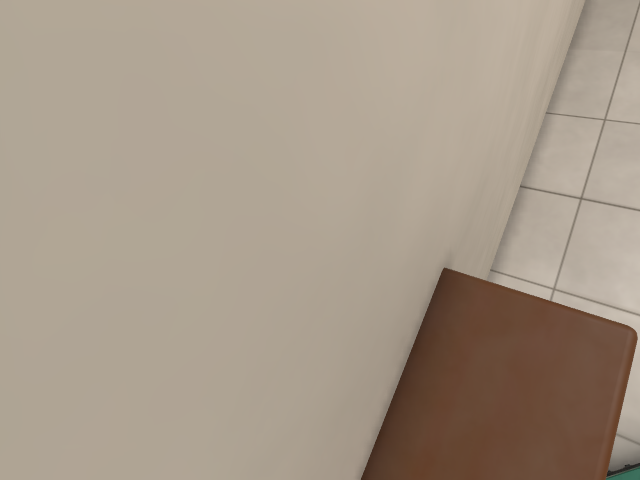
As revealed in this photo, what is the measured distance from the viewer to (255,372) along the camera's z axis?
12.9cm

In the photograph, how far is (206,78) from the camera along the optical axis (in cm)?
7.8

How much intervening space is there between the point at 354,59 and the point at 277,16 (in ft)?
0.14

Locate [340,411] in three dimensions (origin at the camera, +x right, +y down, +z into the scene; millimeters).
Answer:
(12, 102, 228)

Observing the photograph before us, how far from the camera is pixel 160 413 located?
0.311 feet

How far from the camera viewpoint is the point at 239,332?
0.11 m

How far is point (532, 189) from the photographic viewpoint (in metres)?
1.20

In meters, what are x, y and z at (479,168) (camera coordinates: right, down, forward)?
(0.174, -0.078, 0.416)

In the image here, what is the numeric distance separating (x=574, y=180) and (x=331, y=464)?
1250 millimetres

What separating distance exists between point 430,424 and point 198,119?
1.143 ft

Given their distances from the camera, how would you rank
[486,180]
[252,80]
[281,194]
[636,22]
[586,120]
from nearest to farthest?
[252,80], [281,194], [486,180], [586,120], [636,22]

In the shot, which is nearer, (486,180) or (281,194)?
(281,194)

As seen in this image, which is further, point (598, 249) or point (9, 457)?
point (598, 249)

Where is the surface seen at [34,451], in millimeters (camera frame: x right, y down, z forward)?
(-52, 38, 69)

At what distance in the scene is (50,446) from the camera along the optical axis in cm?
7.2

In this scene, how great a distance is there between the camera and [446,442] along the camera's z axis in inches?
13.13

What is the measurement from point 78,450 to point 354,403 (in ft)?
0.65

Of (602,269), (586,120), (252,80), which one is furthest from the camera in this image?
(586,120)

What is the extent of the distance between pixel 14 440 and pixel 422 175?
21.7cm

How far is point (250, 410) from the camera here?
134 millimetres

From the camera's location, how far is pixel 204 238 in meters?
0.09

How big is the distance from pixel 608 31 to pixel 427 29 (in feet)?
5.43

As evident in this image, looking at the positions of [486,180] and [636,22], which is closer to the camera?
[486,180]
